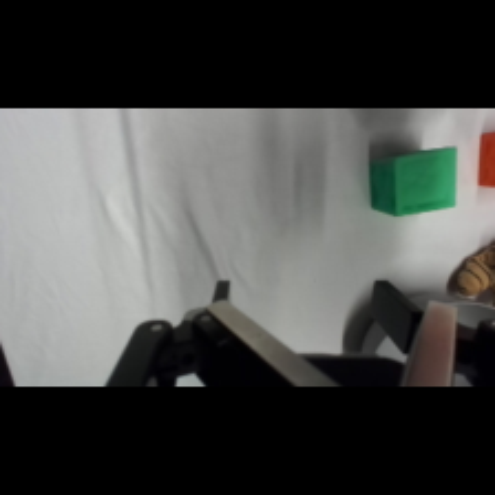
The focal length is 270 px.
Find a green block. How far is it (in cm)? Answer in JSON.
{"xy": [423, 182], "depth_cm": 24.6}
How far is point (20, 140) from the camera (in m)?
0.285
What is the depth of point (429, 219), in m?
0.306
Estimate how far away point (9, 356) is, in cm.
35.1
